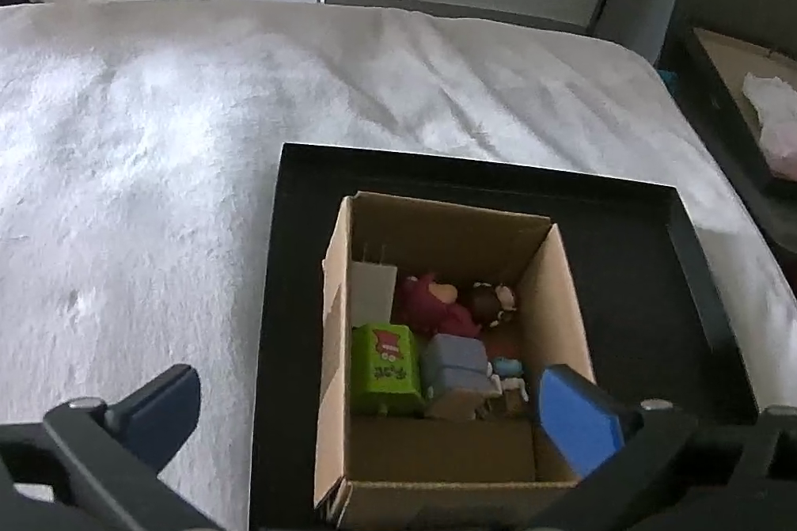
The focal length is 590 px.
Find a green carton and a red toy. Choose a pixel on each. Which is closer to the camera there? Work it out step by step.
Green carton: pixel (387, 369), depth ≈ 33.1 cm
Red toy: pixel (430, 302), depth ≈ 38.6 cm
Compare the depths: 33.1 < 38.6
Closer to the camera: green carton
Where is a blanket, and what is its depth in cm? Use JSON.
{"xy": [23, 180], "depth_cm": 45.6}
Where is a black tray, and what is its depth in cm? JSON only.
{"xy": [292, 298], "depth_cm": 41.0}
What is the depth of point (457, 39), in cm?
72.7
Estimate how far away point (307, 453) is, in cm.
33.4
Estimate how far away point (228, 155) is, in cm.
50.1
